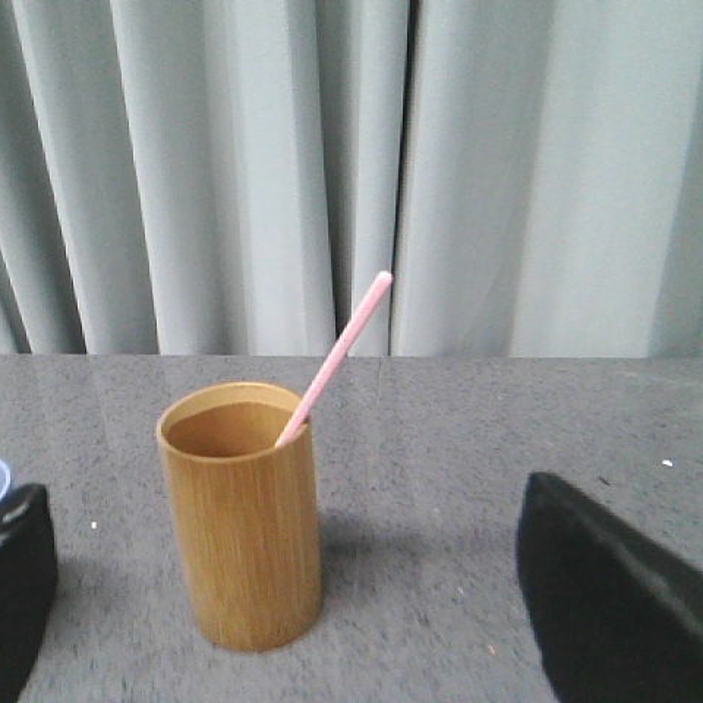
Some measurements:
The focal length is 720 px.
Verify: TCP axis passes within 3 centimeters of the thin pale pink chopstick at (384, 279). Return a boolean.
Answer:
false
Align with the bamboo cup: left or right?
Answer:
left
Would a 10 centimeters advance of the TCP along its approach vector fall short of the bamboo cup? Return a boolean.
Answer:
true
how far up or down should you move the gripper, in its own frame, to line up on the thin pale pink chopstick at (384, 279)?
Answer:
down by 2.2 centimeters
